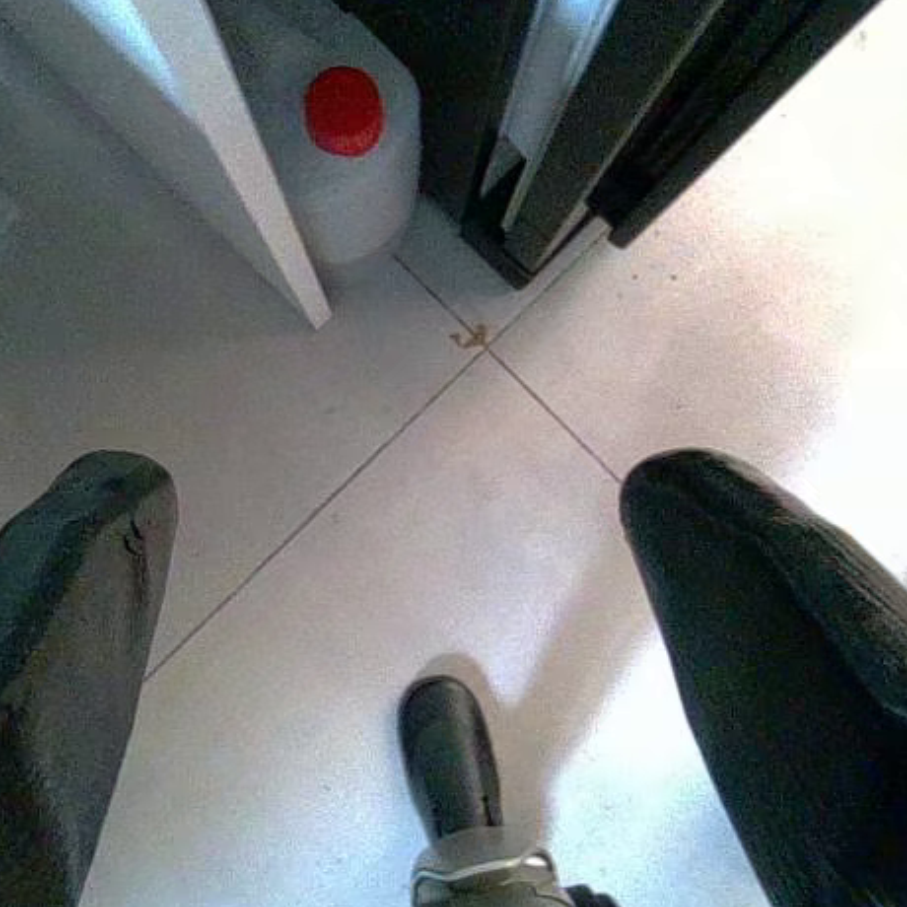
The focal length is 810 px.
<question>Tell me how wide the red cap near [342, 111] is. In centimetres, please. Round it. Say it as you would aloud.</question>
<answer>four centimetres</answer>
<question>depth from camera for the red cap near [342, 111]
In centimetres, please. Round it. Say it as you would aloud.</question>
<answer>forty-three centimetres</answer>
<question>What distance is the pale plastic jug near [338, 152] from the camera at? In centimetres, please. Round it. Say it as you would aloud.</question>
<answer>forty-four centimetres</answer>
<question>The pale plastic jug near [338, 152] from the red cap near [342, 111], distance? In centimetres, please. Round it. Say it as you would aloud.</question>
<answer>two centimetres</answer>
